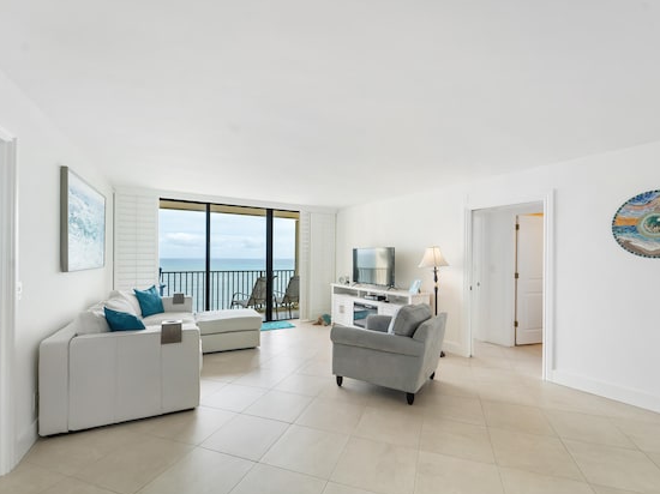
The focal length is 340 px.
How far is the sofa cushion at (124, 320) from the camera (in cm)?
270.1
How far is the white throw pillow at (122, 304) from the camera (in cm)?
339.6
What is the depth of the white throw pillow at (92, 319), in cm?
261.9
